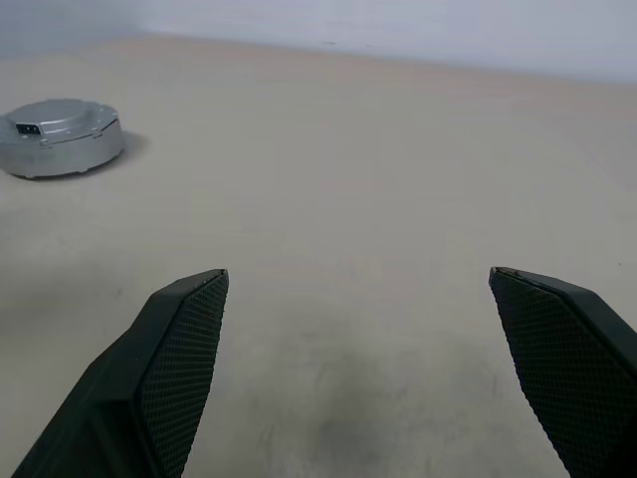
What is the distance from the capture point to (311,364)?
0.503 feet

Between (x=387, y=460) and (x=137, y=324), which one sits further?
(x=387, y=460)

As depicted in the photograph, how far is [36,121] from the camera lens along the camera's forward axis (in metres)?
0.272

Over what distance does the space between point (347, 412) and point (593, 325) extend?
92 mm

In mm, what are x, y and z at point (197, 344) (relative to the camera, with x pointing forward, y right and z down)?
(81, -24, 22)

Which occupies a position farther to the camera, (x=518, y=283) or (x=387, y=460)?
(x=387, y=460)

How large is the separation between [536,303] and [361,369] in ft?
0.275

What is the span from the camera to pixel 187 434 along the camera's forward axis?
2.89 inches

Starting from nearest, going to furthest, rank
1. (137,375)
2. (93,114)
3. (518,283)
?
(137,375) → (518,283) → (93,114)

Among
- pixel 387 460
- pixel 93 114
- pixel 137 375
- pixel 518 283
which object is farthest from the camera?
pixel 93 114

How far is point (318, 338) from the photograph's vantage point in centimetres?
16.3

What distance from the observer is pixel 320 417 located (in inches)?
5.40

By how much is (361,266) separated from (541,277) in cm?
11.7

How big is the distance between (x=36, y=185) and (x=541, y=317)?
1.026ft

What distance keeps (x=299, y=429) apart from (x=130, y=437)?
85 mm

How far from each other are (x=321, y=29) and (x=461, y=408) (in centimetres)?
63.0

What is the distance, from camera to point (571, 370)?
71 mm

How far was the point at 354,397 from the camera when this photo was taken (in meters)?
0.143

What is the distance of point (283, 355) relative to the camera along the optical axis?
0.156 metres

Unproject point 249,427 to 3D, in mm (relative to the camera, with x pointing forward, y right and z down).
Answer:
(132, -22, 64)

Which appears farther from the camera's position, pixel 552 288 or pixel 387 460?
pixel 387 460

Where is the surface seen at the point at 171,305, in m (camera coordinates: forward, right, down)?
(0.075, -0.027, 0.013)

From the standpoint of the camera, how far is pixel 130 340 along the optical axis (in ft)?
0.218
